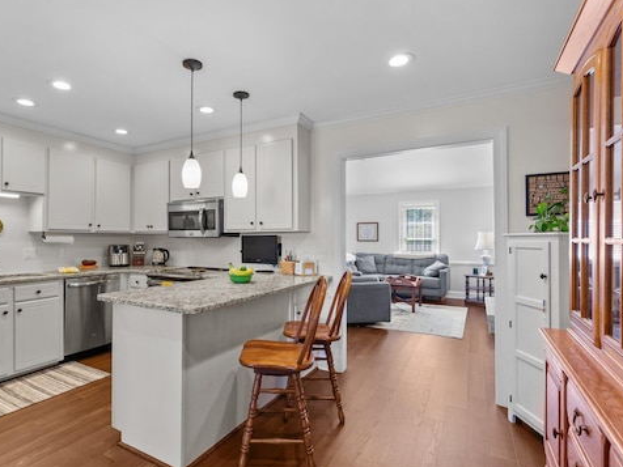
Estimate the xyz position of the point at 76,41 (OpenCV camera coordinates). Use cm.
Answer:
(-143, -117, 210)

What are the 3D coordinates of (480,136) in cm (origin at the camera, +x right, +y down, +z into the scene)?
(134, -78, 314)

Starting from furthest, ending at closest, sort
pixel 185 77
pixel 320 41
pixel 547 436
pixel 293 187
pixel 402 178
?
pixel 402 178 → pixel 293 187 → pixel 185 77 → pixel 320 41 → pixel 547 436

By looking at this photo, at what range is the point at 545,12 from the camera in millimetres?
2072

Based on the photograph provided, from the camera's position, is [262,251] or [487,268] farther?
[487,268]

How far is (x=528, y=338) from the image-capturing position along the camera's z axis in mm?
2568

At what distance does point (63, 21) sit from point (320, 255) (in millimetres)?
2681

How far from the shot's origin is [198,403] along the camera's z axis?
6.60ft

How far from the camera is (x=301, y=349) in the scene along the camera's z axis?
211cm

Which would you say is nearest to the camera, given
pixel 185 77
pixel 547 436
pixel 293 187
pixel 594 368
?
pixel 594 368

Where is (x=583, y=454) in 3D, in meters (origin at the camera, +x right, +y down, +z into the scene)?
(0.86, 0.71, 1.26)

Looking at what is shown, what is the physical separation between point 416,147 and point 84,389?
3.55 m

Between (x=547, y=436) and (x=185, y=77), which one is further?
(x=185, y=77)

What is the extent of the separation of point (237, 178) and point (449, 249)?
6.60 meters

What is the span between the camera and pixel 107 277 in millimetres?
3916

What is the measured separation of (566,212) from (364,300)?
10.2ft

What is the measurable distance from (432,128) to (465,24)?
1197 mm

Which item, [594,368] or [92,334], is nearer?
[594,368]

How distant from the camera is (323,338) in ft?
8.34

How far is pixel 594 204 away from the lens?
4.88ft

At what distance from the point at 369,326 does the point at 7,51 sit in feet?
16.5

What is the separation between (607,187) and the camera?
139cm

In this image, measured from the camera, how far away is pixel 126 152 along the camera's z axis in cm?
455
